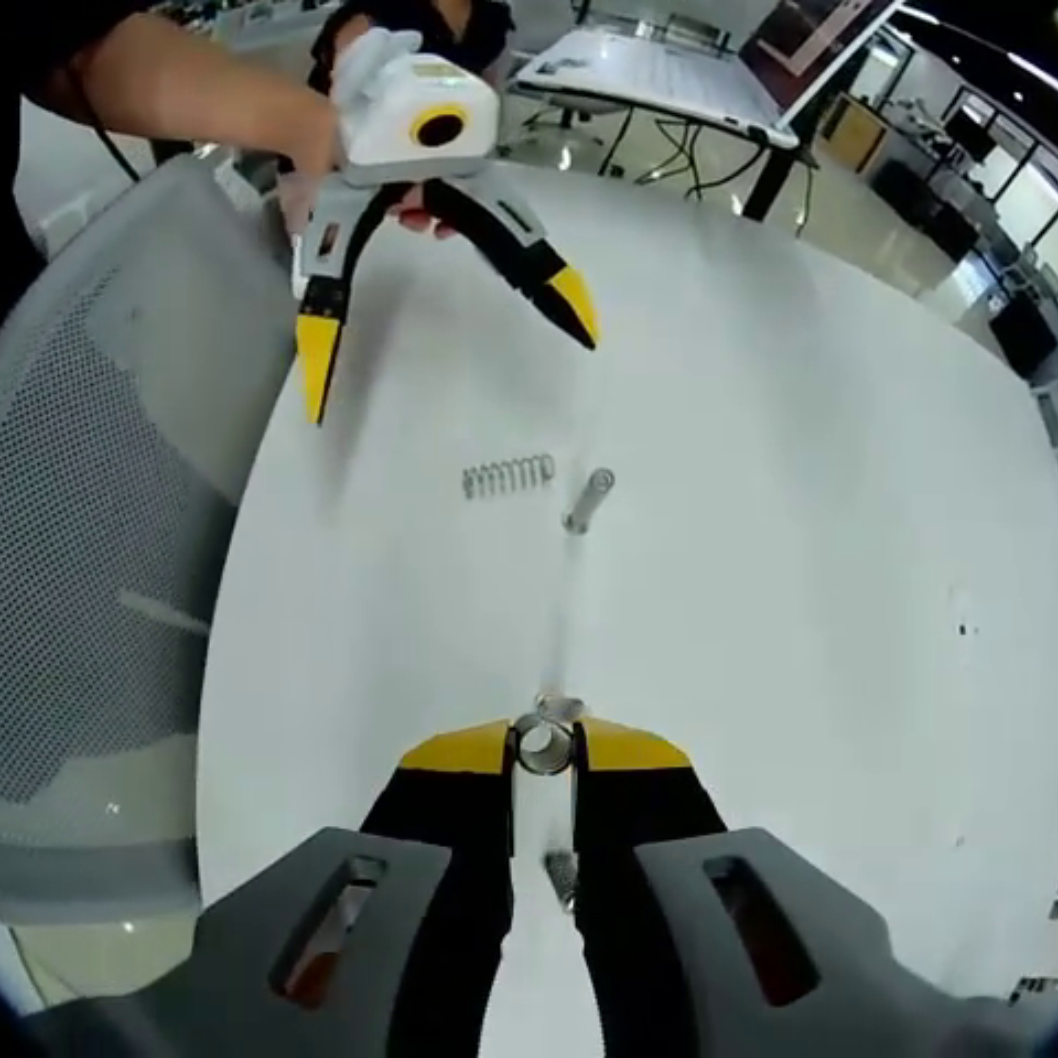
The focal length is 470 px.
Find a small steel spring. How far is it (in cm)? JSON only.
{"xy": [512, 474], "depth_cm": 27.4}
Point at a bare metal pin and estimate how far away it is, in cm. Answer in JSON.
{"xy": [600, 483], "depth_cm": 21.5}
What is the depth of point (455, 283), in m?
0.33
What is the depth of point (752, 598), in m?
0.27
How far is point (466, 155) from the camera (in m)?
0.18
